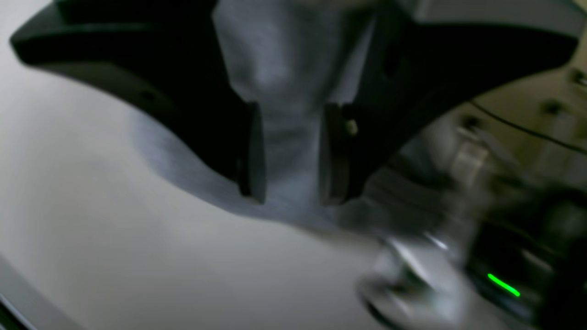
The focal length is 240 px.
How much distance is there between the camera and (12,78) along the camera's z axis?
0.206 m
